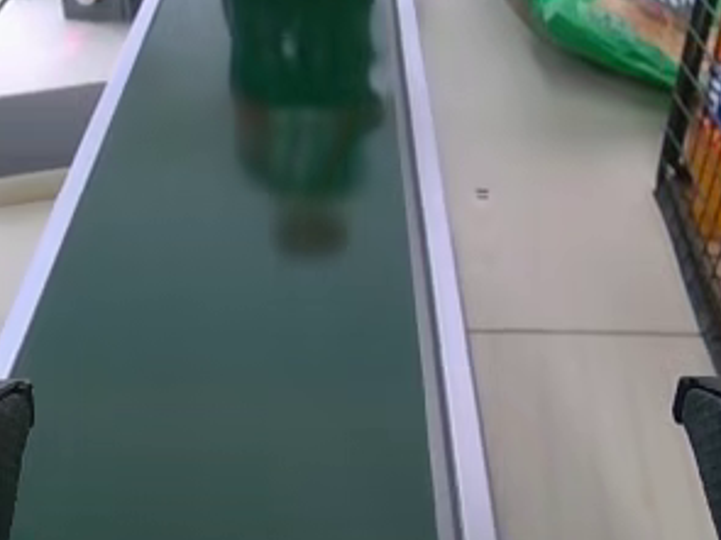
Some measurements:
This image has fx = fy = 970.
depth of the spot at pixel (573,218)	36 cm
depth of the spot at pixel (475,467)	17 cm
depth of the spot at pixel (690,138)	34 cm
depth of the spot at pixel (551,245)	35 cm
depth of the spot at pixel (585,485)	26 cm
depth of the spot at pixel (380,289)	21 cm
